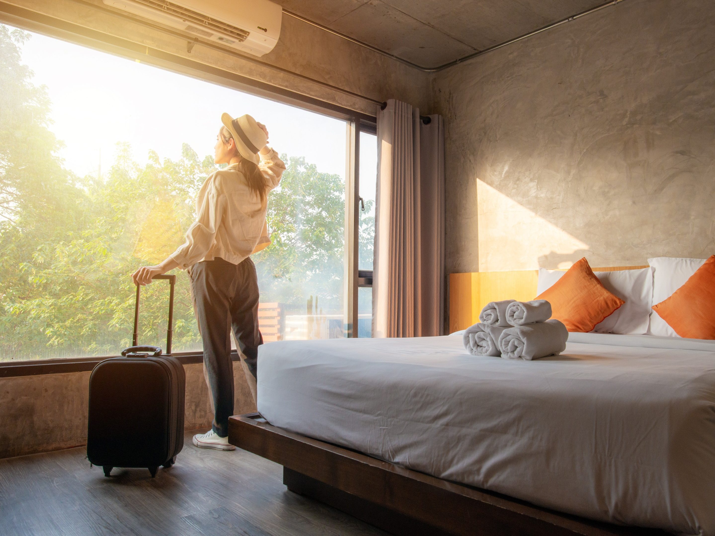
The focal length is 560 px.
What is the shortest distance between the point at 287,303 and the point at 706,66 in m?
3.07

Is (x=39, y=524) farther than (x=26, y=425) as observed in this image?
No

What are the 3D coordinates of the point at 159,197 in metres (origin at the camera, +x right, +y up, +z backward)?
(-1.20, 0.43, -3.47)

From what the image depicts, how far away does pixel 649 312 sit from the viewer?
306cm

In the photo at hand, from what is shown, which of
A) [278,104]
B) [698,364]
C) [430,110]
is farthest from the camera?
[430,110]

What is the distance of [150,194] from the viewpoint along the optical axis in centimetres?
344

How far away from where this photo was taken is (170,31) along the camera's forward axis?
3463mm

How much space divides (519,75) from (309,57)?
5.28ft

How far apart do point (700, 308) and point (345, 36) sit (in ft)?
10.3

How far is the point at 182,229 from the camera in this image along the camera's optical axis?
11.6ft

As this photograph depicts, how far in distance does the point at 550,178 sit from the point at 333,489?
2836mm

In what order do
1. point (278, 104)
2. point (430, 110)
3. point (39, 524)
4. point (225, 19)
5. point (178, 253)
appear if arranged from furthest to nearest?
1. point (430, 110)
2. point (278, 104)
3. point (225, 19)
4. point (178, 253)
5. point (39, 524)

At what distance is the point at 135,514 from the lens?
6.83ft

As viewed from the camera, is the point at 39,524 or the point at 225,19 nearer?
the point at 39,524

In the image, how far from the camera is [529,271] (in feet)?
13.1

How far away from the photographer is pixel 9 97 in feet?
9.85

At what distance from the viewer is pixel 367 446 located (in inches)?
72.8

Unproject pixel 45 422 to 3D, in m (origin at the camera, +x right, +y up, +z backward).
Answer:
(-1.62, -0.81, -3.01)

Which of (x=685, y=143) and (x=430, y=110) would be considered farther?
(x=430, y=110)

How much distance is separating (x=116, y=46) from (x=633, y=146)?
10.6 ft

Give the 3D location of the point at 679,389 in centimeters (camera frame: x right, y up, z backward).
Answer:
(75, -29, -126)

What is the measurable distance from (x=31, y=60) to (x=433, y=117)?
2.95 m

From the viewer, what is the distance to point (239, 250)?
9.99ft
